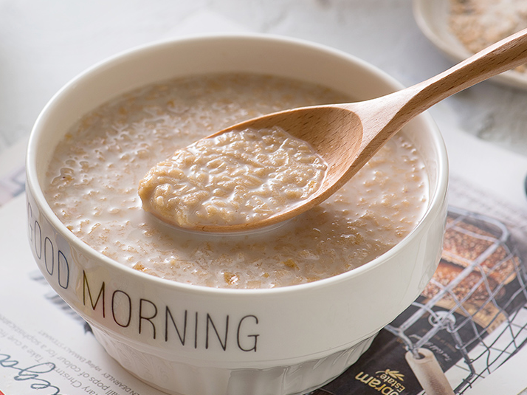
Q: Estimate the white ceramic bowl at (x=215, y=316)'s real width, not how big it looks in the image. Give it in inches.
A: About 4.7 inches.
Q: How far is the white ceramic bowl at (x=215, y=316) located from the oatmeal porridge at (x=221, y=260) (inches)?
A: Somewhere around 1.2 inches.
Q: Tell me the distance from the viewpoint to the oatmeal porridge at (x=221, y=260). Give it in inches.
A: Maybe 13.7 inches.
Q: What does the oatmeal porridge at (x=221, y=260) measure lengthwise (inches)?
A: 4.9 inches, roughly.
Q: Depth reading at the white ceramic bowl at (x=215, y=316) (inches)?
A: Close to 12.7 inches.
